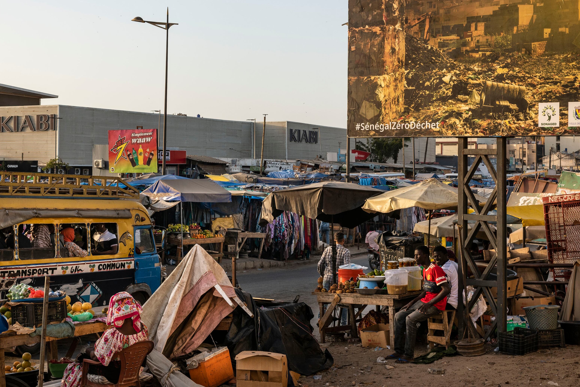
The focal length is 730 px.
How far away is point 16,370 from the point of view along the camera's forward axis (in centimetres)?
880

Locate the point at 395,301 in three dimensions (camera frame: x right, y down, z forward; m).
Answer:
(1.69, 1.74, 12.00)

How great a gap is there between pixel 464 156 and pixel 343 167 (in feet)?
123

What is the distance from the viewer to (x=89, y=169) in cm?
5444

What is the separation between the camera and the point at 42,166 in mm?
55068

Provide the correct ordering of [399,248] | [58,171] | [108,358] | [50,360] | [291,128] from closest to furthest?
[108,358] → [50,360] → [399,248] → [58,171] → [291,128]

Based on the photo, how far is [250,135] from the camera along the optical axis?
70056 mm

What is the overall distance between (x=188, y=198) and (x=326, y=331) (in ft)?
34.1

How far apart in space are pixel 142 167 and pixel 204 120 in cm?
3632

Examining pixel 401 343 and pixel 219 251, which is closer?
pixel 401 343

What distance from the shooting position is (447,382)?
9.84 metres

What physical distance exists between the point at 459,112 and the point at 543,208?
6.70 m

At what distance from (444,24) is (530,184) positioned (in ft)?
57.2

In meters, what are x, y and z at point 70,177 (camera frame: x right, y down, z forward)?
(-3.78, -0.26, 12.37)

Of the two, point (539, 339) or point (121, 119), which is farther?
point (121, 119)

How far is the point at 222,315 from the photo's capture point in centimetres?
1013

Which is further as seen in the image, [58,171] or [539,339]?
[58,171]

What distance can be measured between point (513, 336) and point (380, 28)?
17.4 ft

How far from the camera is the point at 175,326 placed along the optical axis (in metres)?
9.89

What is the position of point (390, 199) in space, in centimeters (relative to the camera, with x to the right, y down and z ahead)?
(209, 12, 1536)

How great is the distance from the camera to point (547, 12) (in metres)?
10.8

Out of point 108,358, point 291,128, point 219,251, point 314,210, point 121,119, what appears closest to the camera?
point 108,358

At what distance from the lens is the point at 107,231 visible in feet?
42.1
